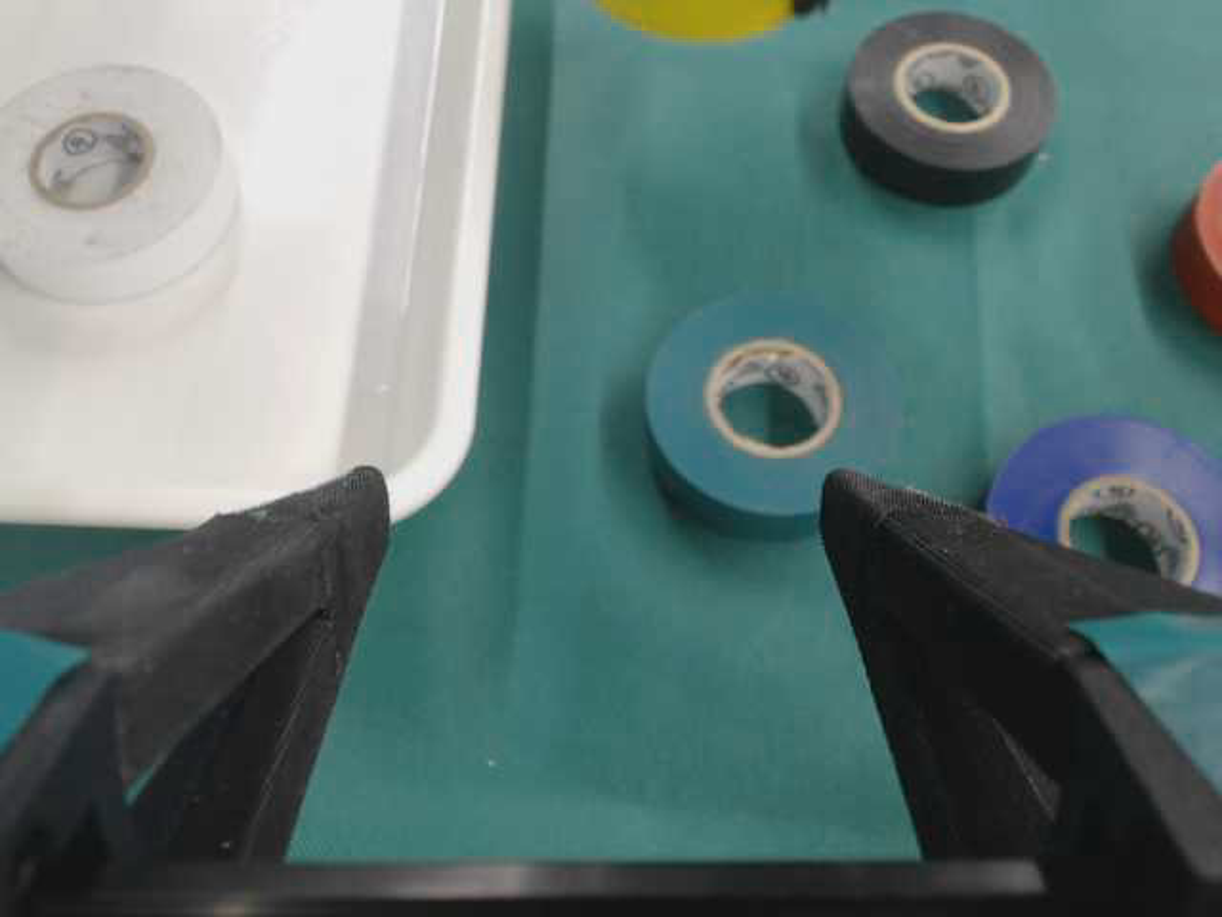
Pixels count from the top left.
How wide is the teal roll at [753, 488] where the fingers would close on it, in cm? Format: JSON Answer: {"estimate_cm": 6.9}
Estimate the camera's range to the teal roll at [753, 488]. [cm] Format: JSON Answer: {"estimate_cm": 32.0}
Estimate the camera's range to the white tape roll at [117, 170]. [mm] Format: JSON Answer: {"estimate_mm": 369}
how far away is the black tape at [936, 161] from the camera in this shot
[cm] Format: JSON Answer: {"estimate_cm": 37.3}
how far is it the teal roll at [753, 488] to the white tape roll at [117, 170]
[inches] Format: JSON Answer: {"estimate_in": 8.5}
